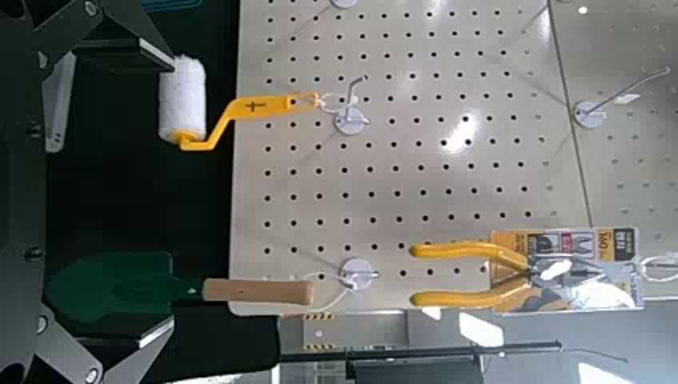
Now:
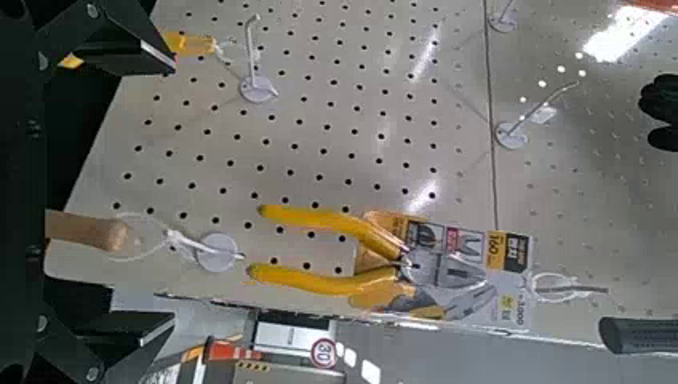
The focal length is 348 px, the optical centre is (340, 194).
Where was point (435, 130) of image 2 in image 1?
[516, 124]
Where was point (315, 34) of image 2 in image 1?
[386, 51]
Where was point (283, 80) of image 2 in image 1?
[370, 107]
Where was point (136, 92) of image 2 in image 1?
[250, 148]
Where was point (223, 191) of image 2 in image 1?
[346, 221]
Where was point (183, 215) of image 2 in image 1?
[320, 248]
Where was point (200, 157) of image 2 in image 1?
[319, 195]
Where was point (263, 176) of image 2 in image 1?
[375, 202]
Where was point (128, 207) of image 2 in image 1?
[276, 250]
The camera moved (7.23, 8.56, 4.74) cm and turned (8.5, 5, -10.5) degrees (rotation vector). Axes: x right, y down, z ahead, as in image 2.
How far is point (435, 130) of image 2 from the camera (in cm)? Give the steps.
Match in image 1: (516, 124)
Lens distortion: small
With the camera's turn undone = (516, 124) rotated by (-8.5, -5, 10.5) degrees = (482, 207)
Disparity in y = 207 − 130 = 77 px
Pixels from centre = 207 − 194 = 13 px
Depth = (focal length × move down − pixels from centre × move ahead) / disparity = (348 × 8.56 − 13 × 4.74) / 77 = (2978.88 − 61.62) / 77 = 2917.26 / 77 = 37.9 cm
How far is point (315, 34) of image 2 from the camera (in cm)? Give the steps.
Match in image 1: (386, 51)
Lens distortion: small
With the camera's turn undone = (386, 51) rotated by (-8.5, -5, 10.5) degrees = (373, 116)
Disparity in y = 116 − 34 = 82 px
Pixels from centre = 116 − 194 = -78 px
Depth = (focal length × move down − pixels from centre × move ahead) / disparity = (348 × 8.56 − (-78) × 4.74) / 82 = (2978.88 − (-369.72)) / 82 = 3348.6 / 82 = 40.8 cm
